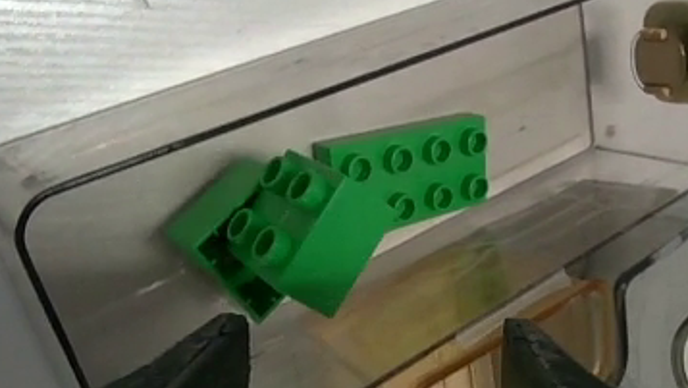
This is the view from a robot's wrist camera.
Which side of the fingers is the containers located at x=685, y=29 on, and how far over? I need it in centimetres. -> 10.5 centimetres right
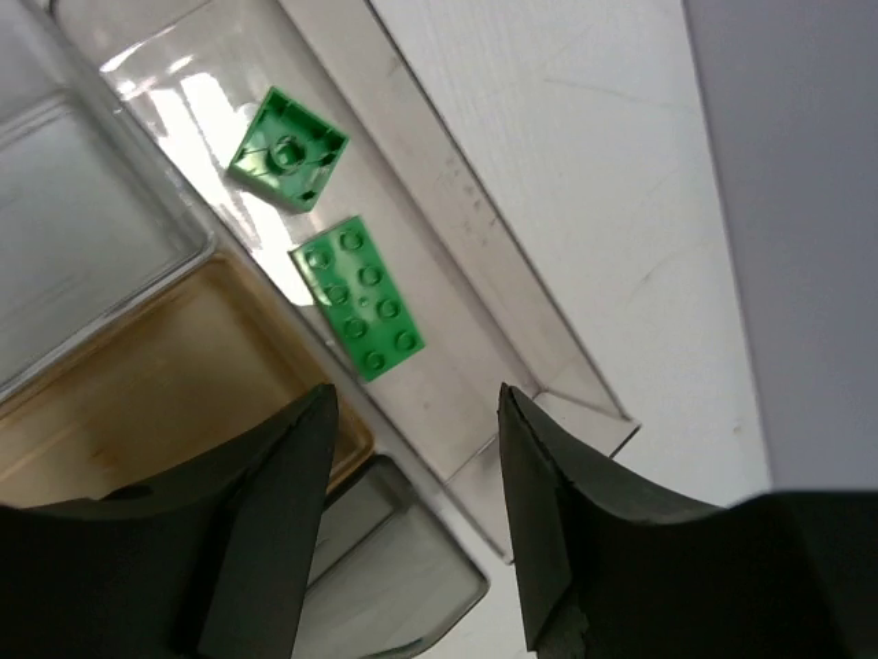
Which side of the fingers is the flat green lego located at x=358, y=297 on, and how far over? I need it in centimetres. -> 2.7 centimetres left
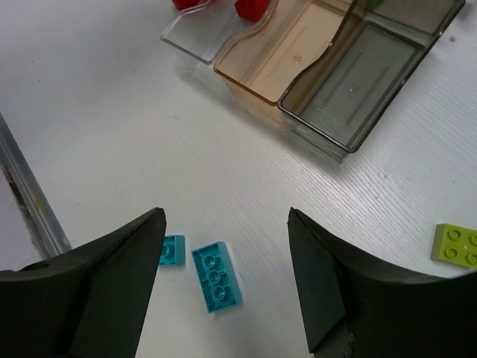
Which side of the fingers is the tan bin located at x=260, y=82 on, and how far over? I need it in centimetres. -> 3.0 centimetres right
